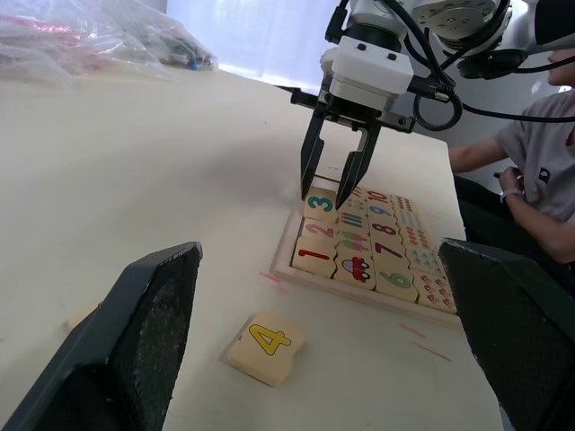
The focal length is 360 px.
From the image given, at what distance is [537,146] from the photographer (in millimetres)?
923

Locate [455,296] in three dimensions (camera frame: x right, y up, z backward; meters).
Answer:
(0.045, -0.022, -0.095)

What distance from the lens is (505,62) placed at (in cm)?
33.8

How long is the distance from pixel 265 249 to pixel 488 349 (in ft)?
0.543

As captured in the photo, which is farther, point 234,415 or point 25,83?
point 25,83

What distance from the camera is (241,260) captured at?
0.709 ft

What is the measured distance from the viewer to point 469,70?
1.193 feet

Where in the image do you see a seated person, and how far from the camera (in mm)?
(529, 153), 933 mm

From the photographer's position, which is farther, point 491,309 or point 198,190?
point 198,190

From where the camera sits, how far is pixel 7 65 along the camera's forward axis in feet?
1.325

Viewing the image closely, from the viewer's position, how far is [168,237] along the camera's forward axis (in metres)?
0.217

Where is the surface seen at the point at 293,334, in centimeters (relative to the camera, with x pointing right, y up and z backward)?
(0.2, -5.8, -17.2)

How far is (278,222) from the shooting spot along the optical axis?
10.54 inches

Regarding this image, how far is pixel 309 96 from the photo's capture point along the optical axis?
11.23 inches

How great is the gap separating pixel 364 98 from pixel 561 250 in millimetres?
907

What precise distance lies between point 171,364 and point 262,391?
79 millimetres

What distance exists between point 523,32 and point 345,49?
238mm

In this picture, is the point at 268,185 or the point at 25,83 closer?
the point at 268,185
